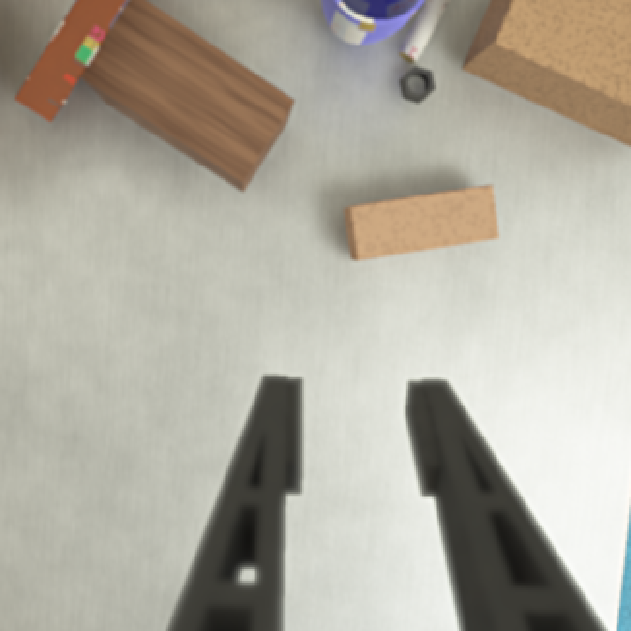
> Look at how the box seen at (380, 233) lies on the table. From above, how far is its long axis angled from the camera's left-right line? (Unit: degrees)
9 deg
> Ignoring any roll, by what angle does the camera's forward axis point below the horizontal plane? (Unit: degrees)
82 deg
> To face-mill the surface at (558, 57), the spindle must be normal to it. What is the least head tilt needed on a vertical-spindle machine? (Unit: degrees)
1 deg
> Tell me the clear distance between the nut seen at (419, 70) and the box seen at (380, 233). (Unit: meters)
0.048 meters
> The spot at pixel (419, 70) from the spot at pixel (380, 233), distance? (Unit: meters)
0.089 meters
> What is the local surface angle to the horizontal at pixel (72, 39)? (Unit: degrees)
17 deg
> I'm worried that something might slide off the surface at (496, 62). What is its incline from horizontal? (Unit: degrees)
90 deg
